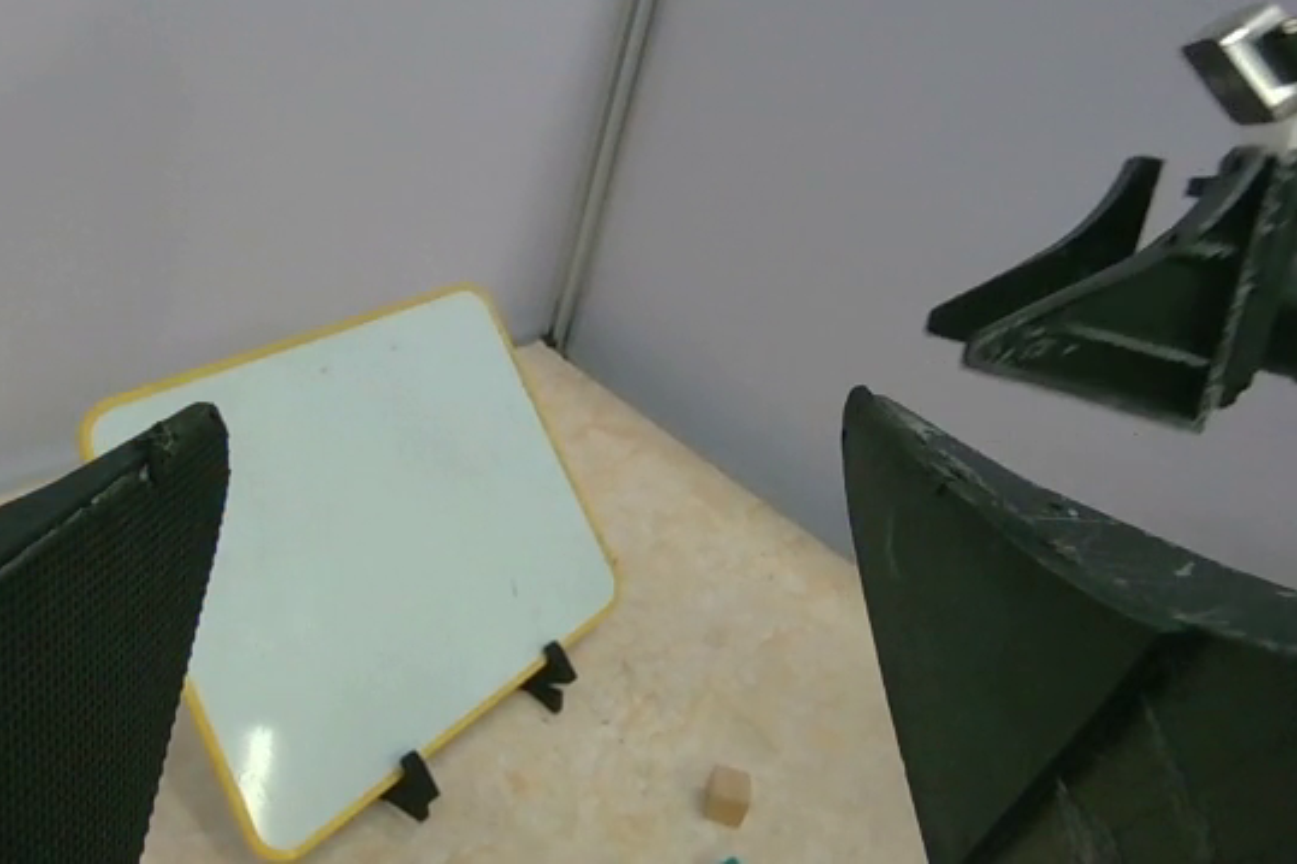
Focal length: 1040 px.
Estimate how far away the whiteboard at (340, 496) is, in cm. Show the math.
Real span: about 27.7 cm
Edge pixels: (276, 347), (445, 741)
Span in the image = sqrt((445 - 276)^2 + (741 - 347)^2) = 429 px
Depth = focal length * real span / span in the image = 1040 * 27.7 / 429 = 67.2 cm
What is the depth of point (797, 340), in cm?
105.0
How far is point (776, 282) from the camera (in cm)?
105.8
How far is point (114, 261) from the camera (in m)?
0.834
